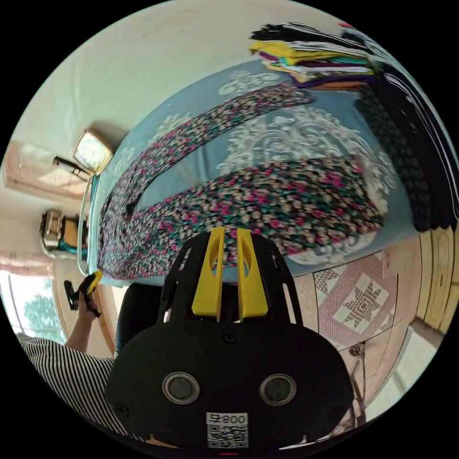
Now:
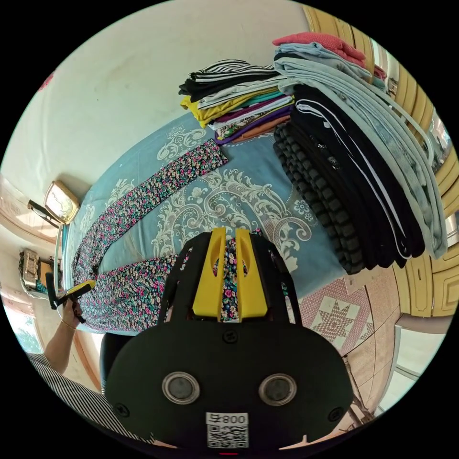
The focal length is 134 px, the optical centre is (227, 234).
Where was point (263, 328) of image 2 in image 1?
on the gripper
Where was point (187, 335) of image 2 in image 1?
on the gripper
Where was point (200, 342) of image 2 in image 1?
on the gripper
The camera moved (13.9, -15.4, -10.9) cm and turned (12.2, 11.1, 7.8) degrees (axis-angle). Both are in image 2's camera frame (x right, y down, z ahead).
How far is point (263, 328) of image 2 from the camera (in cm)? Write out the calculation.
Match in image 1: it moves with the camera, so can't triangulate
Depth by eye: about 4.7 cm
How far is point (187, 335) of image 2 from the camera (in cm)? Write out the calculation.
Match in image 1: it moves with the camera, so can't triangulate
Depth by eye: about 4.5 cm
